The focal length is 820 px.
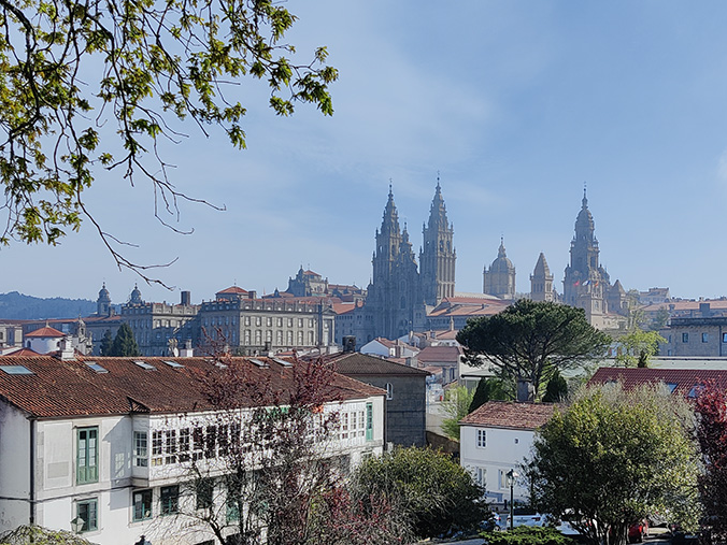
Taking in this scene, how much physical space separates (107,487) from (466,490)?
37.1ft

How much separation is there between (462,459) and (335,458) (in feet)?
42.8

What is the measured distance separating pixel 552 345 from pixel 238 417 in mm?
29935

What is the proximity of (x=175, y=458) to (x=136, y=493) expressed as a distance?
1.42 meters

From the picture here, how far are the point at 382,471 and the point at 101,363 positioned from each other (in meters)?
9.63

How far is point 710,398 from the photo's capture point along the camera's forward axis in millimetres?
18906

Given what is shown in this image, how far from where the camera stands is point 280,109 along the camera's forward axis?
709 cm

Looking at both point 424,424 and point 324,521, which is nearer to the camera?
point 324,521

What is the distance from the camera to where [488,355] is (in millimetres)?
49196

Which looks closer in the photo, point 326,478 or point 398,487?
point 326,478

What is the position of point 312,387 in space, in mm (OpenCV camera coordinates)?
(-1166, 2629, 18781)

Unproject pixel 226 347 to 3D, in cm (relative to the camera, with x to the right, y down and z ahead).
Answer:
(-405, 222, 2430)

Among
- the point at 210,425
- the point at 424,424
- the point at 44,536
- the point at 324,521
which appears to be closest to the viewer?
the point at 44,536

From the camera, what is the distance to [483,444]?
34256 millimetres

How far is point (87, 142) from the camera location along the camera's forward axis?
7264mm

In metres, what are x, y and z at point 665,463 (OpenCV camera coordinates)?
(7.83, 4.97, 21.22)

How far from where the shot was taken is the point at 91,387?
23.9 meters

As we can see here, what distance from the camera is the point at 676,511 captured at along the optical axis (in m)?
21.0

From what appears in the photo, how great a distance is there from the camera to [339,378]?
32.1 metres

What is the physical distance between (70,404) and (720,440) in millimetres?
16439

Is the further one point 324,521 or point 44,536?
point 324,521

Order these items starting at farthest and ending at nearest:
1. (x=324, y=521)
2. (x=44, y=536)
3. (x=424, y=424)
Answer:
(x=424, y=424), (x=324, y=521), (x=44, y=536)

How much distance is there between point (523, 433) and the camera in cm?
3293
